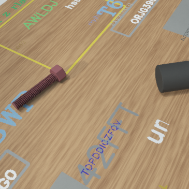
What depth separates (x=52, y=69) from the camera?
273mm

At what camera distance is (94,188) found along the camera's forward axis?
212 mm

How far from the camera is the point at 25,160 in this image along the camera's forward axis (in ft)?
0.767

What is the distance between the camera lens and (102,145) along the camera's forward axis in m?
0.234

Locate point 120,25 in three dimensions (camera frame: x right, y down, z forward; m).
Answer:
(0.034, -0.089, 0.328)

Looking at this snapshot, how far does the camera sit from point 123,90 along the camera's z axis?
0.268 m

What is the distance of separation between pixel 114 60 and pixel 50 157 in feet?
0.424

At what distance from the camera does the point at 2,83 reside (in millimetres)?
289

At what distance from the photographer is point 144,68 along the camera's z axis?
28.3cm

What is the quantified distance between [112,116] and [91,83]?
0.159 ft

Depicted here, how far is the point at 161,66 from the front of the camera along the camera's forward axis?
0.249m

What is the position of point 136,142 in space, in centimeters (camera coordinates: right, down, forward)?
(3.9, 4.4, 23.3)

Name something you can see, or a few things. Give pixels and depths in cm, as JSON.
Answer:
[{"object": "bolt", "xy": [47, 81], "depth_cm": 27.1}, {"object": "charger", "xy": [177, 76], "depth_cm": 24.2}]
